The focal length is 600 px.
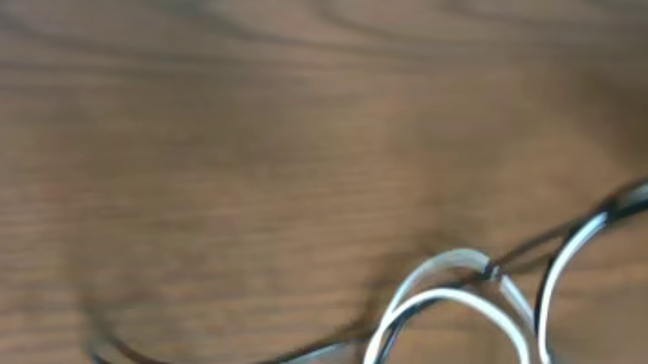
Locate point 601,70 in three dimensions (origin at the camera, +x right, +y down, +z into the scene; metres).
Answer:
(0.232, -0.094, 0.480)

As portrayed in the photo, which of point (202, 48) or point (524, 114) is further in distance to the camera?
point (524, 114)

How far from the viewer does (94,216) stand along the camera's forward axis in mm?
353

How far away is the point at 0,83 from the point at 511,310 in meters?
0.34

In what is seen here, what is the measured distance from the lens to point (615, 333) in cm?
40.6

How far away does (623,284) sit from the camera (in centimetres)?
42.0

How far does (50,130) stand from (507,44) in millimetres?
326

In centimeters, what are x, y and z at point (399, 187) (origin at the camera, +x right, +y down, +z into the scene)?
(5.3, 0.4, 40.3)

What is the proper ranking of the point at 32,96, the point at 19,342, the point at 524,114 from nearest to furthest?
the point at 19,342 < the point at 32,96 < the point at 524,114

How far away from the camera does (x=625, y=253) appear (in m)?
0.43

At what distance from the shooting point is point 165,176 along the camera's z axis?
37.0 cm

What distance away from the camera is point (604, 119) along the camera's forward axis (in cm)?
46.5

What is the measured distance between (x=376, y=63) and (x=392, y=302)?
17.0cm

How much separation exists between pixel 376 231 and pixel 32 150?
0.20 metres

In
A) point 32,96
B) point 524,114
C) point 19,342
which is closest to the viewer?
point 19,342

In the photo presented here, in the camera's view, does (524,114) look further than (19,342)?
Yes

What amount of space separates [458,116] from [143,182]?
0.22 meters

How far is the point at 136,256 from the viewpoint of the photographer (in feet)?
1.15

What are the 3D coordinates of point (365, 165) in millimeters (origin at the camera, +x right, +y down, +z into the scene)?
(29, -11, 402)

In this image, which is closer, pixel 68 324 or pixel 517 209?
pixel 68 324

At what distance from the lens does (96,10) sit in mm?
393

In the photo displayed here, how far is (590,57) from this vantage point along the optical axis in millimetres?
482
